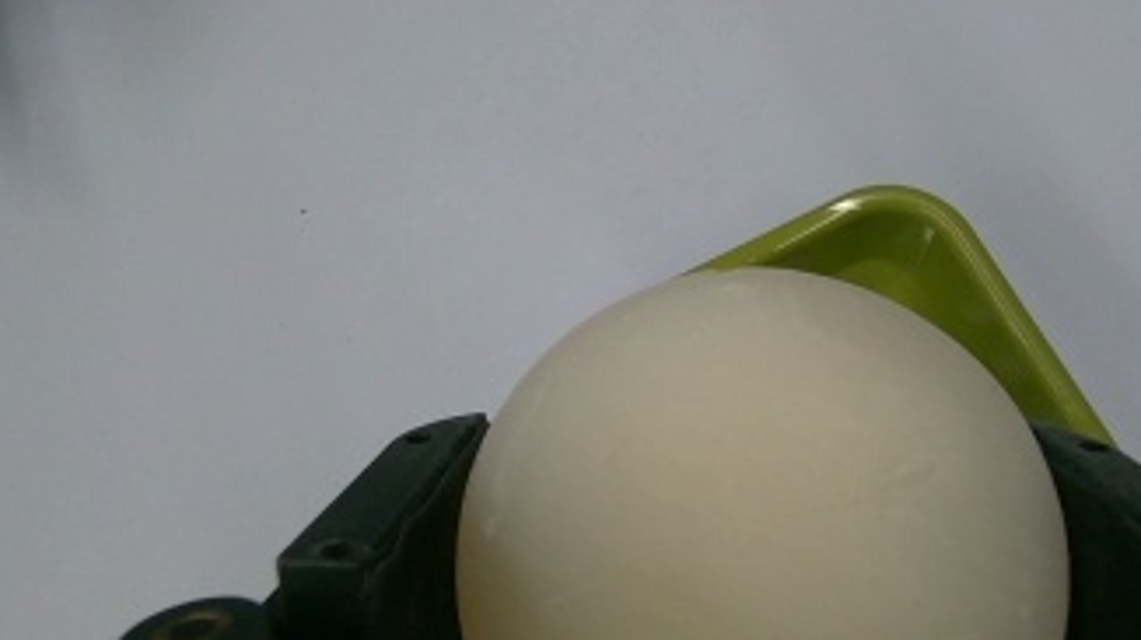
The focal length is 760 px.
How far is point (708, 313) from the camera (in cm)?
7.9
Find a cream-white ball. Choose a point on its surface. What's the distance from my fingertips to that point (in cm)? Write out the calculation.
Where the fingertips would meet: at (726, 463), depth ≈ 11.2 cm
Cream-white ball: at (764, 540), depth ≈ 6.9 cm
Forward = object depth − fingertip depth = 6.9 − 11.2 = -4.3 cm
Right of the fingertips ≈ 0.0 cm
Down from the fingertips ≈ 0.4 cm
Distance = √(forward² + right² + down²) = √((-4.3)² + 0.0² + 0.4²) = 4.3 cm
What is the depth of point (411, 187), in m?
0.23
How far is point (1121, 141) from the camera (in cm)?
20.3
